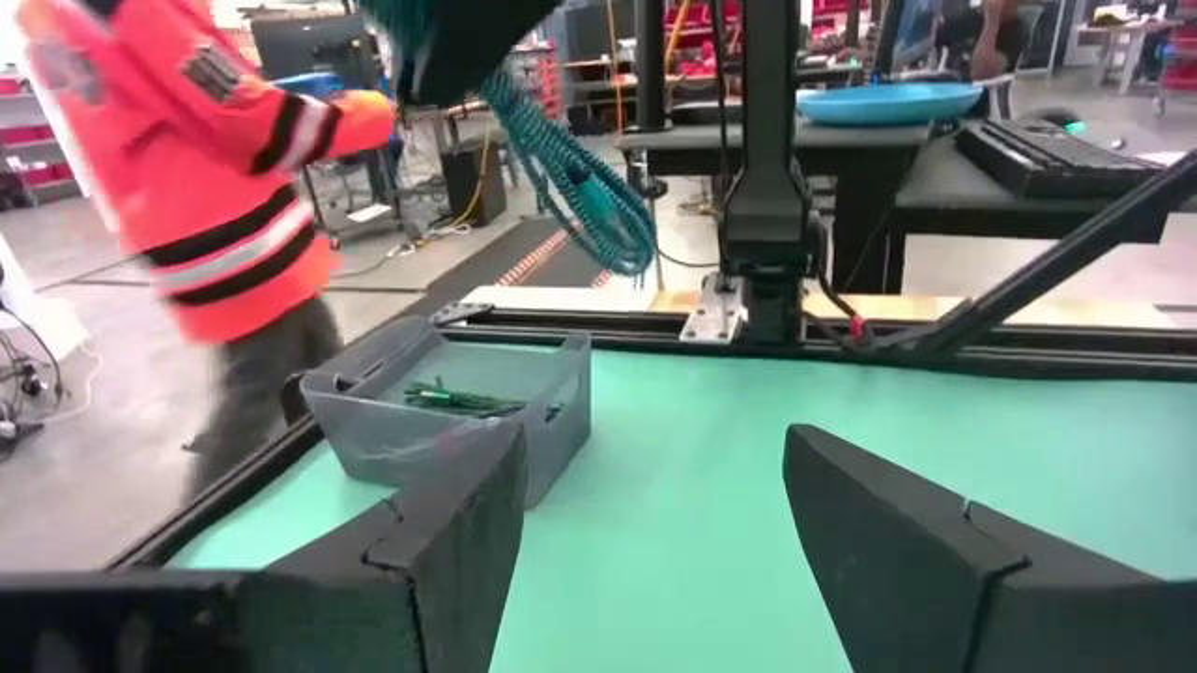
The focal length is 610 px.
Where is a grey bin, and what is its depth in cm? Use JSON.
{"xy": [397, 440], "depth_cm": 42.9}
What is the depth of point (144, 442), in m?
2.20
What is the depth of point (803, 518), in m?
0.10
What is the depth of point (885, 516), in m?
0.07
